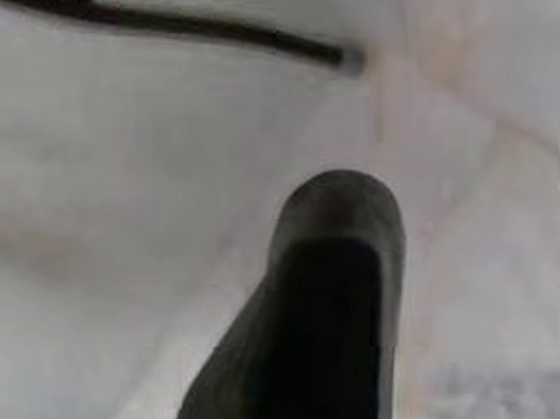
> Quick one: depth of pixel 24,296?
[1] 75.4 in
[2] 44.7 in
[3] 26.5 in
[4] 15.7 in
3
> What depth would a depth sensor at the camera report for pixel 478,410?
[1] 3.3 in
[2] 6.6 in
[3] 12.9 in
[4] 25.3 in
4
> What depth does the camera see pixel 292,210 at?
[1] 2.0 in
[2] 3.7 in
2
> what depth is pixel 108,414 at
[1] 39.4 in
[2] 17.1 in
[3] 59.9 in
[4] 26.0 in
4
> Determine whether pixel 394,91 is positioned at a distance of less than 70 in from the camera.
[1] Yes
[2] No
1
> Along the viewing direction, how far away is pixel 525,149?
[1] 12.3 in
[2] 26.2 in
2
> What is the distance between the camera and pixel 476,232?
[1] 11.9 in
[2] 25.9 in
2
